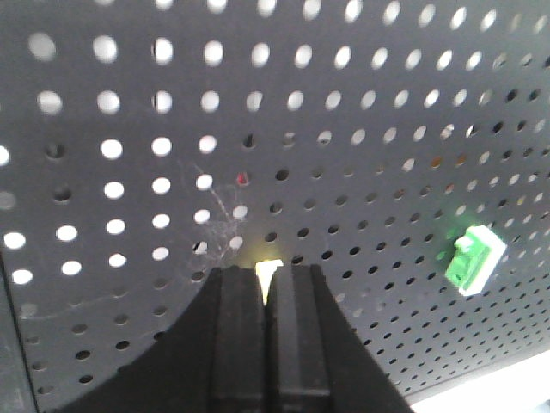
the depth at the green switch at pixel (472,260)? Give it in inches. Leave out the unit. 9.3
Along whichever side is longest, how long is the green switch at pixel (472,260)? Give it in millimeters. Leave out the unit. 39
